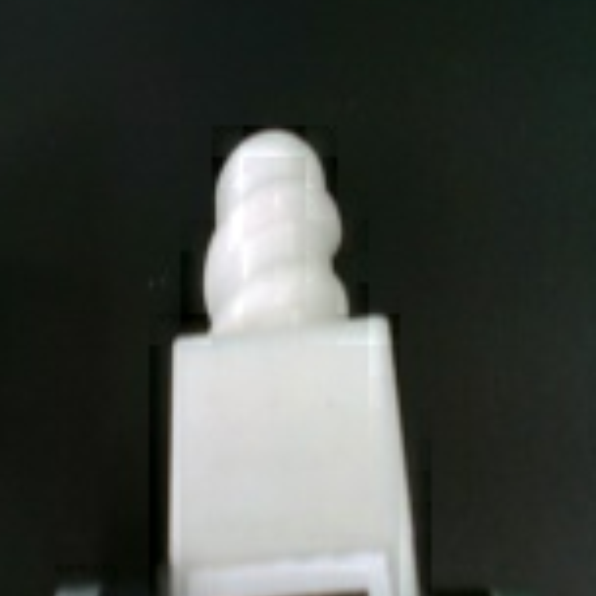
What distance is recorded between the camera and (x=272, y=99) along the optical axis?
13.9 cm

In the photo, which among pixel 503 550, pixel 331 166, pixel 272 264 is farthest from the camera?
pixel 331 166

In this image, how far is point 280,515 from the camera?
0.076 metres

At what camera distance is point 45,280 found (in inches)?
4.82

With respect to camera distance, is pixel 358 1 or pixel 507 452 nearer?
pixel 507 452

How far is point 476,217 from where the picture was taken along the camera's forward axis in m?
0.131

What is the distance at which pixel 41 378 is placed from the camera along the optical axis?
11.6 centimetres

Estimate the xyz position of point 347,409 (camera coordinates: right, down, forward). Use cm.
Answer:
(0.6, 0.8, 8.0)

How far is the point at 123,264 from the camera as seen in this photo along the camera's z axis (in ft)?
0.408

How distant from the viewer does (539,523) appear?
0.363 feet

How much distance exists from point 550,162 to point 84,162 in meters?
0.100

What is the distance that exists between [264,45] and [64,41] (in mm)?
47

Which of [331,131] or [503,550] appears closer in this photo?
[503,550]

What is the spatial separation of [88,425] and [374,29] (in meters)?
0.082

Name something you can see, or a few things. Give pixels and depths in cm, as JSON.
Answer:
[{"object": "leg", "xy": [288, 425], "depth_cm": 7.9}]

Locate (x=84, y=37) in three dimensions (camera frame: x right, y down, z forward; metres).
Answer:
(-0.051, -0.035, 0.144)

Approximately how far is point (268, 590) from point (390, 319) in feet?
0.185

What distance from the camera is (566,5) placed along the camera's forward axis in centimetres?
15.1
